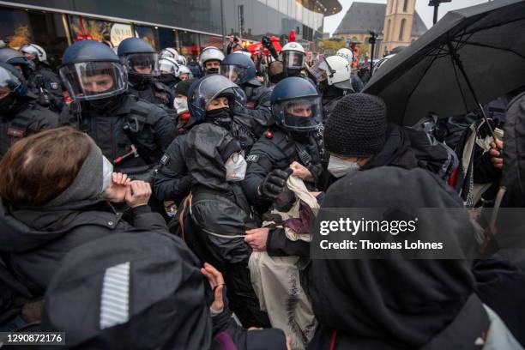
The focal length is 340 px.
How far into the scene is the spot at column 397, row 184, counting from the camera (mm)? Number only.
738
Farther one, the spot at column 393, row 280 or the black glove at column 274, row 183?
black glove at column 274, row 183
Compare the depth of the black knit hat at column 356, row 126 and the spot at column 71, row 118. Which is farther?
spot at column 71, row 118
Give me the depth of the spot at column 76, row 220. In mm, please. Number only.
920
